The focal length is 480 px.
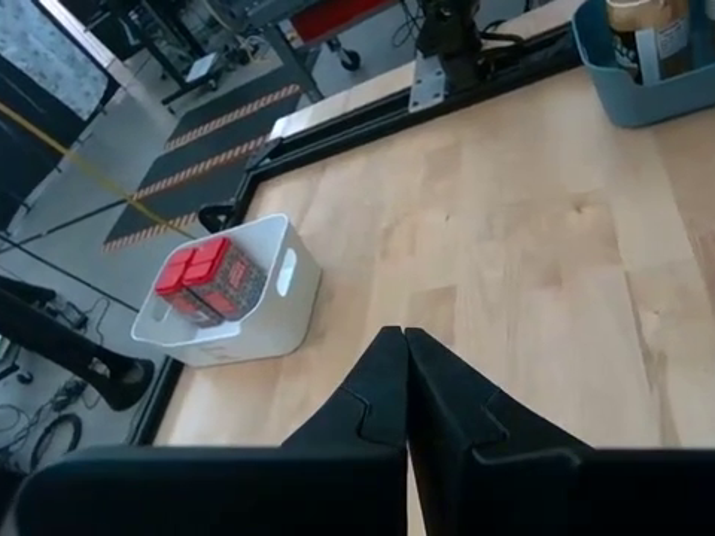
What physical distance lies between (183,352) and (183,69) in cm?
445.5

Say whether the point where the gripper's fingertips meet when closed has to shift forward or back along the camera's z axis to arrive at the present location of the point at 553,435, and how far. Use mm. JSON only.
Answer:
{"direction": "back", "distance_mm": 49}

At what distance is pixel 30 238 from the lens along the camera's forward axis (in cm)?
415.4

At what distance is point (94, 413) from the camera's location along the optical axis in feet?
7.05

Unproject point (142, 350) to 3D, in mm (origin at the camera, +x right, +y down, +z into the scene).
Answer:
(-1015, 390, 2261)

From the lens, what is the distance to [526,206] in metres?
0.47

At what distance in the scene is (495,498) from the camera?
0.170ft

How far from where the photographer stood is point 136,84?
17.059ft

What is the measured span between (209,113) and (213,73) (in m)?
0.53

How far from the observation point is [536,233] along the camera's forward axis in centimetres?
44.4

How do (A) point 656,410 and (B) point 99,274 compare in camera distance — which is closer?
(A) point 656,410

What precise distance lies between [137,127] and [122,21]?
0.92m

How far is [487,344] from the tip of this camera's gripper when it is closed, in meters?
0.31

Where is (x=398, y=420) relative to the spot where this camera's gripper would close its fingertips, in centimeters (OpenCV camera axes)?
(-0.4, 0.1, -4.4)

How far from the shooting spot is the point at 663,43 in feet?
1.35

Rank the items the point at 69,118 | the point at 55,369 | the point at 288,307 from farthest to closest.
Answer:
the point at 69,118 > the point at 55,369 > the point at 288,307

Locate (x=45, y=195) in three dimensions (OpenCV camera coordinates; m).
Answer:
(-3.110, -0.719, 4.768)

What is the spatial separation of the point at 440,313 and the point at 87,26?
4945 mm

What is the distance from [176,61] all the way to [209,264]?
446.5 cm

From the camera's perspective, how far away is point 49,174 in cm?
485.0

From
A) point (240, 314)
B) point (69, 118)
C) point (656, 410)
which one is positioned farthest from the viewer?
point (69, 118)

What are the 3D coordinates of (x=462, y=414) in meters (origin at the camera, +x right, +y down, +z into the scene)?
(0.014, 0.020, 0.066)

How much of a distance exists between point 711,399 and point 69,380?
2754 millimetres

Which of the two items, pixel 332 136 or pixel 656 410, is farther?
pixel 332 136

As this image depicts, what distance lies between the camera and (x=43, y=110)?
4810 millimetres

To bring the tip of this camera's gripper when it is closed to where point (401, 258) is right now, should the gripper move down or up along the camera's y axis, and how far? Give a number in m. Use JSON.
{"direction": "up", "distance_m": 0.030}

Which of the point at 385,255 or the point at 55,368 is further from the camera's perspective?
the point at 55,368
